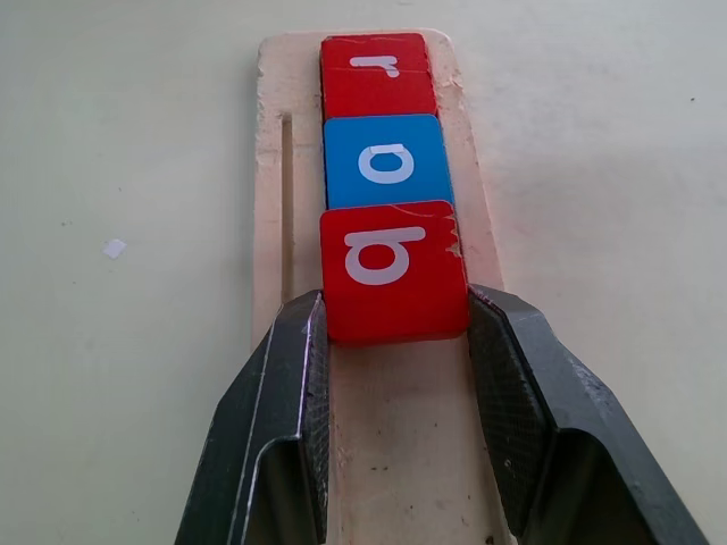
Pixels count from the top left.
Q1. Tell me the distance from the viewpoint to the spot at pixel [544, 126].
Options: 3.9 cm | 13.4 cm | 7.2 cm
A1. 13.4 cm

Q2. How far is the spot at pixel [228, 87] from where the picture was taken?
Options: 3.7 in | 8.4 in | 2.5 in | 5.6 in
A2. 5.6 in

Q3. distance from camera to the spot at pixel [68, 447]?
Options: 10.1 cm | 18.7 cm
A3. 10.1 cm

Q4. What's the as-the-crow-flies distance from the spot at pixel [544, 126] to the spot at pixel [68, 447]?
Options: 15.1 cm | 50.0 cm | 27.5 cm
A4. 15.1 cm

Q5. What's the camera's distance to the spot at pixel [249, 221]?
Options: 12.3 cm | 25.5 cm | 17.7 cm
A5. 12.3 cm

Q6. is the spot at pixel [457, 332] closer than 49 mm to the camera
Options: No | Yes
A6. No

